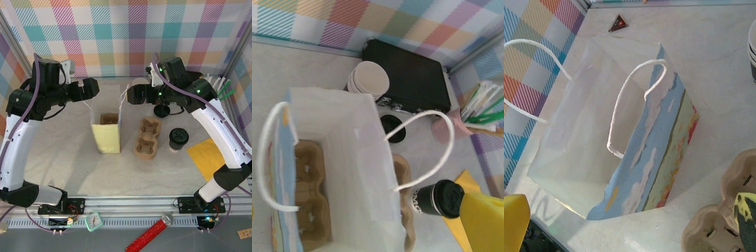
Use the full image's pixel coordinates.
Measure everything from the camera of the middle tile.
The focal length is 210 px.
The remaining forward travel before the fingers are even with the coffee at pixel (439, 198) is 28 cm.
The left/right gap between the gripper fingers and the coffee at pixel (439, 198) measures 19 cm to the right.
